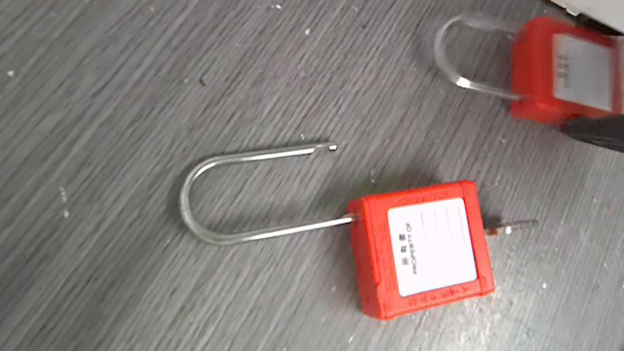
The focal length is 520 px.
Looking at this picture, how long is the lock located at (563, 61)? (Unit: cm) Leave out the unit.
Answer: 8.1
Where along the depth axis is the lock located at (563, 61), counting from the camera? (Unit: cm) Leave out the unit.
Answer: 22.2
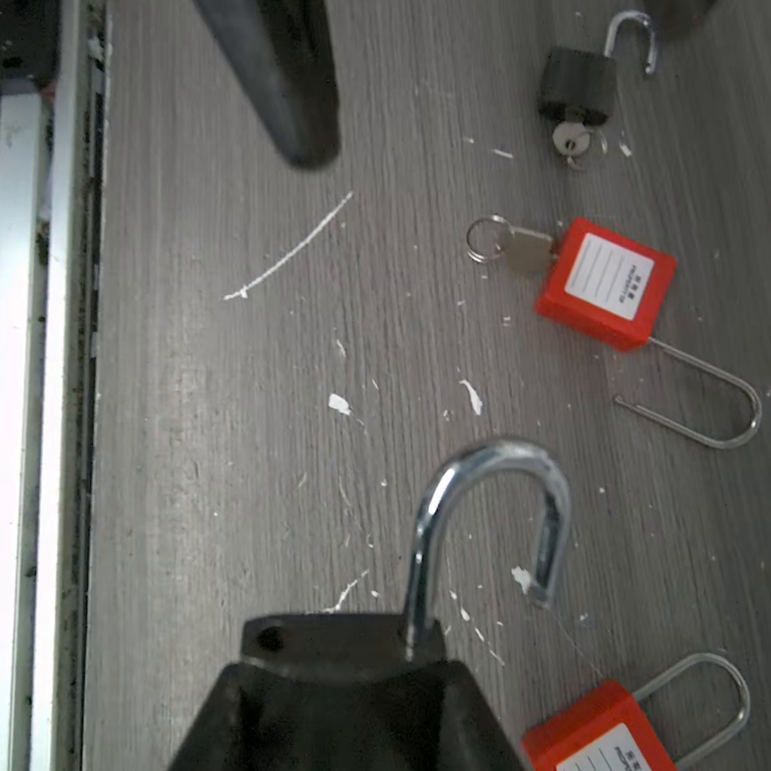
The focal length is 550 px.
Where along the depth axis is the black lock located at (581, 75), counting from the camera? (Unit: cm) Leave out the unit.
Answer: 25.7
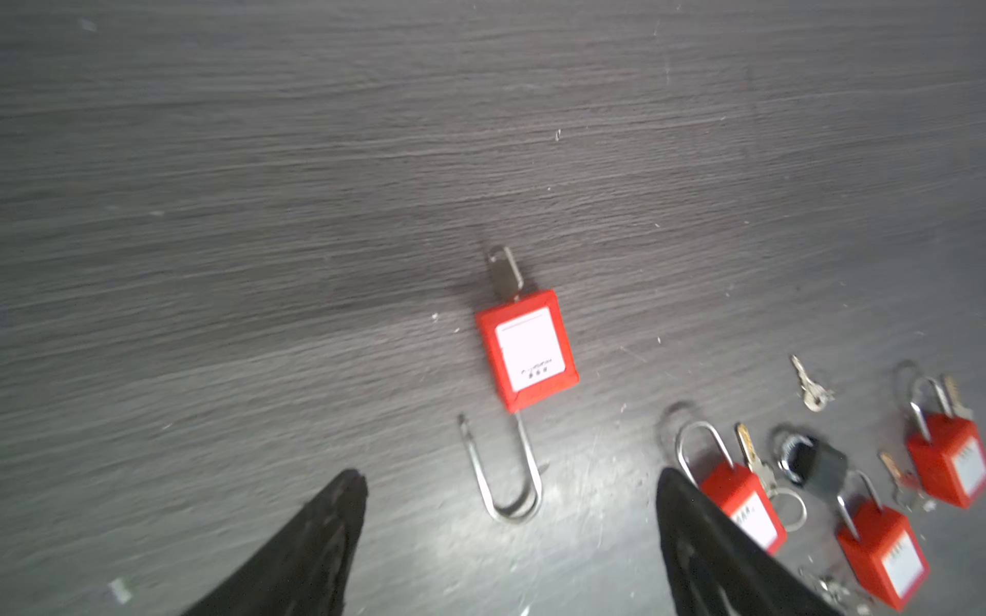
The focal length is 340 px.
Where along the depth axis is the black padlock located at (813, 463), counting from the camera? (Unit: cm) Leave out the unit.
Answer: 22.0
